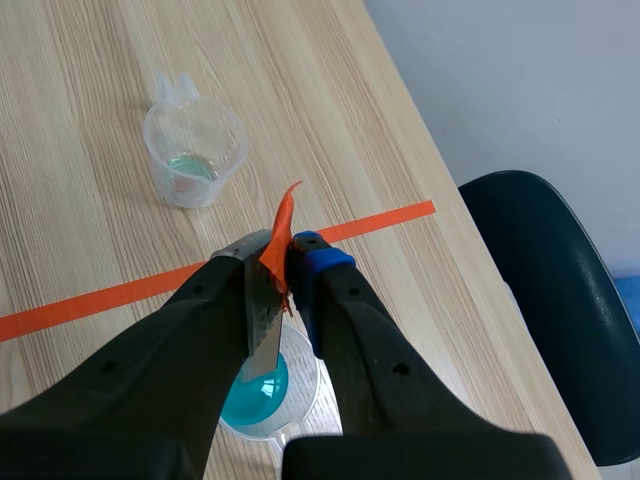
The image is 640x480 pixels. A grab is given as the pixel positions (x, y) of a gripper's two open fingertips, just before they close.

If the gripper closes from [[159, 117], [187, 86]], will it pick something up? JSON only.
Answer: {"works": false, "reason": "finger_hits_object"}

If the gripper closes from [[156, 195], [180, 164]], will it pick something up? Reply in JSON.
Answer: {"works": true}

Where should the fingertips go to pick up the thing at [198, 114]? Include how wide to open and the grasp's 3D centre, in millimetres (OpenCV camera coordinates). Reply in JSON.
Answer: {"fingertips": [[166, 209], [191, 166]], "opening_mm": 53, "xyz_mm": [-139, -48, 370]}

